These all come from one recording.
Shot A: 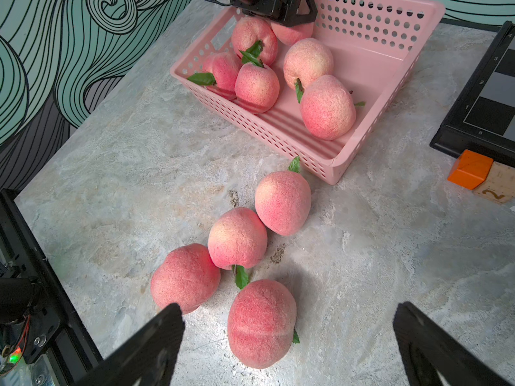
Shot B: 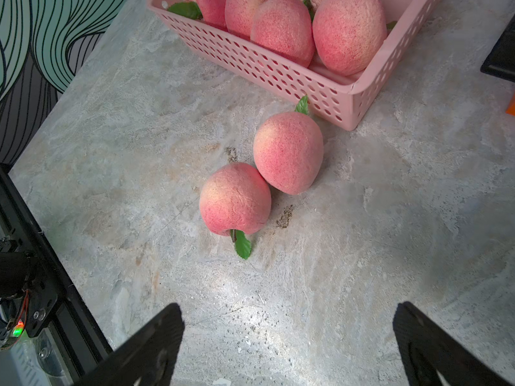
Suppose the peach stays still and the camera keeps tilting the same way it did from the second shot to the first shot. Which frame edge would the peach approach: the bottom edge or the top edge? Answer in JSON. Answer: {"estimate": "the bottom edge"}
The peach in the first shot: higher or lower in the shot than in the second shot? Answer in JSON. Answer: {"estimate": "lower"}
